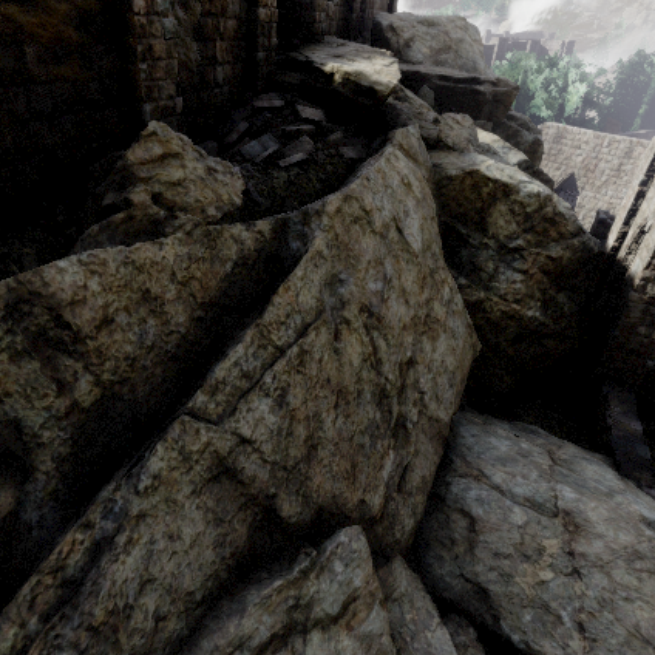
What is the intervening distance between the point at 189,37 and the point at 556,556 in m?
12.7

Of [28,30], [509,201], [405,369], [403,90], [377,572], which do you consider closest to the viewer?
[28,30]

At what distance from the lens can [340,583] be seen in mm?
6962

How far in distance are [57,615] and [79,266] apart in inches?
141

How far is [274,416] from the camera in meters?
6.89

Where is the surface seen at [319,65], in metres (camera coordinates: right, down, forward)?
(-0.28, -7.48, 14.30)

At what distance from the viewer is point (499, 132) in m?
22.7

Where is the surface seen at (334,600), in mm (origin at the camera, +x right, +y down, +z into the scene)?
(80, 3796, 6813)

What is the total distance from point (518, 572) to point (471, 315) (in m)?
6.39

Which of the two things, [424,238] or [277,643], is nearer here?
[277,643]

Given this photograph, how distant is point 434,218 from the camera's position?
12113mm

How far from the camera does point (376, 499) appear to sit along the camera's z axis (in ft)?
28.5

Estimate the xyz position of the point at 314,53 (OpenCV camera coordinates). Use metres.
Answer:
(-0.45, -8.50, 15.51)

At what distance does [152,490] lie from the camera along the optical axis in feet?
17.3

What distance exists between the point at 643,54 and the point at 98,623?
64.6m

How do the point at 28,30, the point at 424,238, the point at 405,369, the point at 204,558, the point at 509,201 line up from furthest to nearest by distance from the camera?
the point at 509,201
the point at 424,238
the point at 405,369
the point at 28,30
the point at 204,558

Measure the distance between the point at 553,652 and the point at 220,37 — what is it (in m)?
14.2

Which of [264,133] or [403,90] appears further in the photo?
[403,90]

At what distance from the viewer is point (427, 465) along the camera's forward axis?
10.3 m

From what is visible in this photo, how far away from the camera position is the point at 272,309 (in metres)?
7.43

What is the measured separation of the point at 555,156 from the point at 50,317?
38.9 m

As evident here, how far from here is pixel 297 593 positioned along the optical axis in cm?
637
